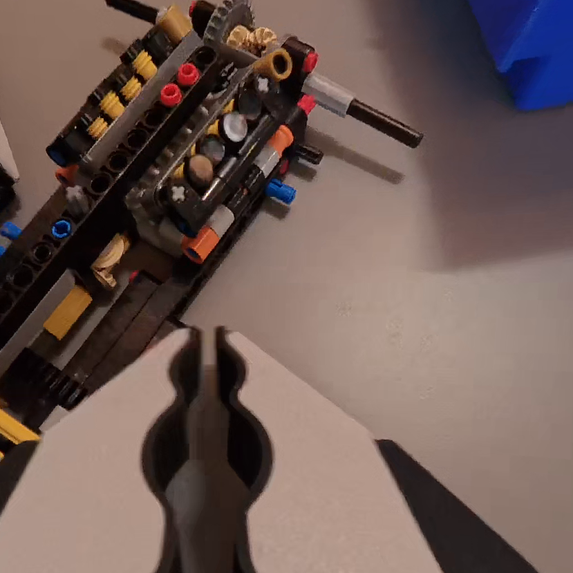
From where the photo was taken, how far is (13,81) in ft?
0.68

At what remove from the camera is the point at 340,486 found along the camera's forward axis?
0.08m

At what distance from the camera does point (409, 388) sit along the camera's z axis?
0.520 feet

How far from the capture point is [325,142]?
0.648 ft

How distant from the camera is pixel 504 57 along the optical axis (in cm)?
16.9

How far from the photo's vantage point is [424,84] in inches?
8.24

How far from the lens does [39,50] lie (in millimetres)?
215

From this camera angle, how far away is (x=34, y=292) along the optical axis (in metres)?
0.13
